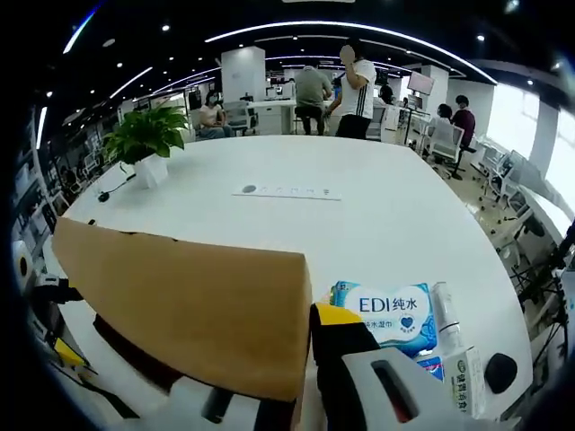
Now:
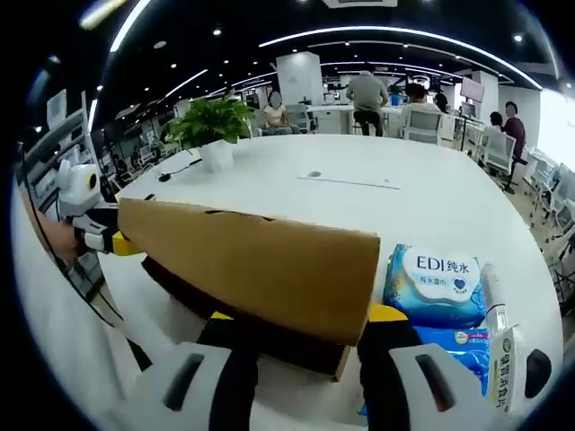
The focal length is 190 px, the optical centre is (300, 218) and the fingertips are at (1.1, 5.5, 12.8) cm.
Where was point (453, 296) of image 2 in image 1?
[400, 336]
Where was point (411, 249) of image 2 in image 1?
[355, 289]
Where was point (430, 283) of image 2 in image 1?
[375, 327]
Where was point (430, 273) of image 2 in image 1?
[375, 316]
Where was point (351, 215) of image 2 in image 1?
[286, 235]
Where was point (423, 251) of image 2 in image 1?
[366, 290]
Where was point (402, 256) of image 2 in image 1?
[344, 298]
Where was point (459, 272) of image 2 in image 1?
[406, 309]
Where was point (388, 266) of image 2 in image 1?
[330, 301]
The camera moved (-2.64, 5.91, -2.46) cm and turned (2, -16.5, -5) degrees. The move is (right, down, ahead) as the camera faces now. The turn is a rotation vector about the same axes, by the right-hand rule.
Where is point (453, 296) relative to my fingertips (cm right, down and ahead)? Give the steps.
Same point in image 1: (400, 336)
Lens distortion: too large to triangulate
Depth ≈ 13.7 cm
Right of the camera ≈ 15.9 cm
Down from the camera ≈ 8.2 cm
Offset = (right, down, depth) - fingertips = (15.9, 8.2, 13.7) - (1.1, 5.5, 12.8) = (14.8, 2.7, 0.9) cm
Between the fingers? no
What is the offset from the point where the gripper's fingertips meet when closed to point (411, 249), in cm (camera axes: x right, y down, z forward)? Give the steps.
Same point in image 1: (355, 289)
Lens distortion: noticeable, but triangulation still works here
With the camera's turn undone = (355, 289) rotated by (-2, 16.5, 5) degrees = (415, 315)
Shift in y = 315 - 249 = 66 px
Pixels from centre = 315 - 218 = 97 px
Depth = (focal length × move down - pixels from centre × move ahead) / shift = (190 × 5.91 - 97 × (-2.46)) / 66 = (1122.9 - (-238.62)) / 66 = 1361.52 / 66 = 20.6 cm
Right of the camera ≈ 13.9 cm
Down from the camera ≈ 3.8 cm
Offset = (right, down, depth) - fingertips = (13.9, 3.8, 20.6) - (1.1, 5.5, 12.8) = (12.8, -1.7, 7.8) cm
Between the fingers? no
